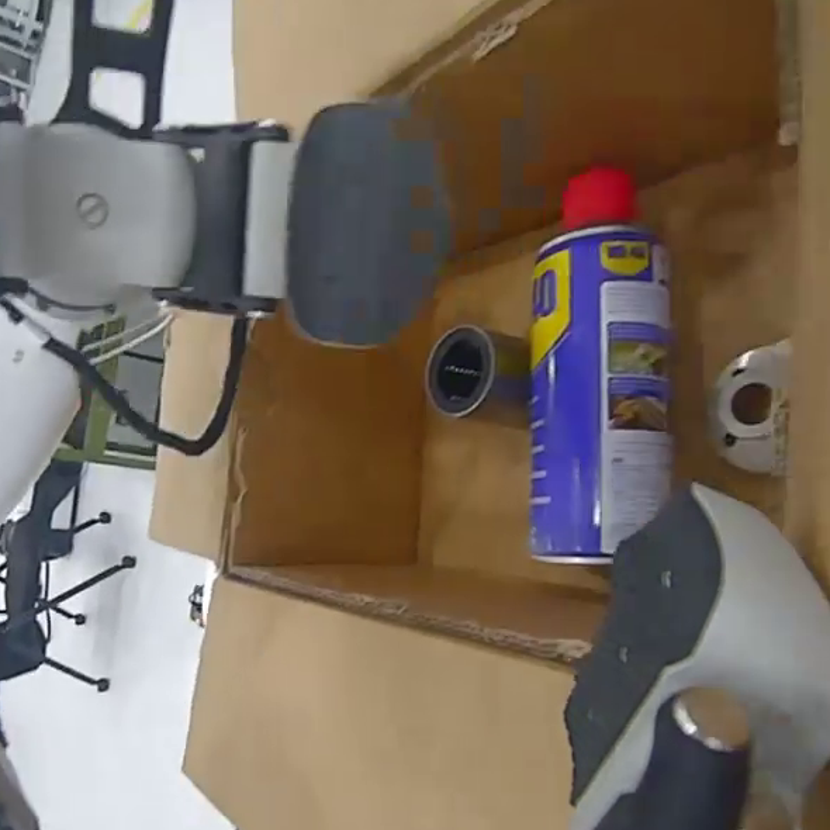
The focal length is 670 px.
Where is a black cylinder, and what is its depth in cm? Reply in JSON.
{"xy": [462, 370], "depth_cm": 38.2}
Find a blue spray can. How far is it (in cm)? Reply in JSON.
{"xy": [602, 398], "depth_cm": 30.8}
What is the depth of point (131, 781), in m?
2.529
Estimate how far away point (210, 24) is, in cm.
245.4
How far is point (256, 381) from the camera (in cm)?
41.2
